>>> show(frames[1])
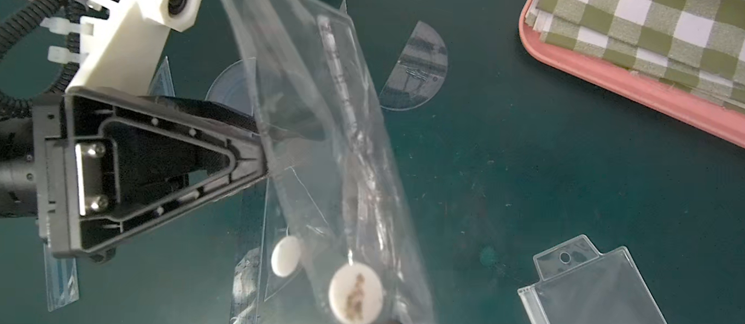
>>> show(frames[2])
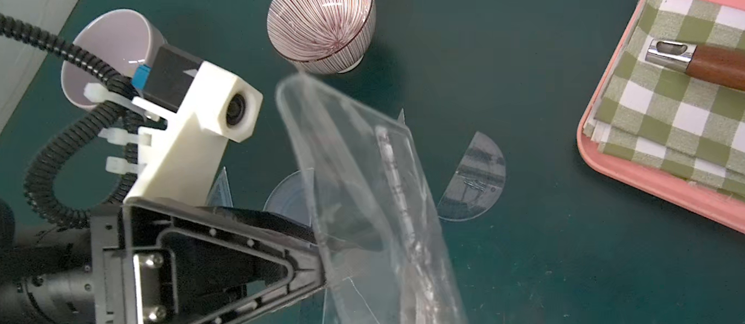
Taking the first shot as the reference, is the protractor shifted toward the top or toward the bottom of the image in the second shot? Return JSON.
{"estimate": "toward the bottom"}
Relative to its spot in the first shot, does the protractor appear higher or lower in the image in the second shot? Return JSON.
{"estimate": "lower"}
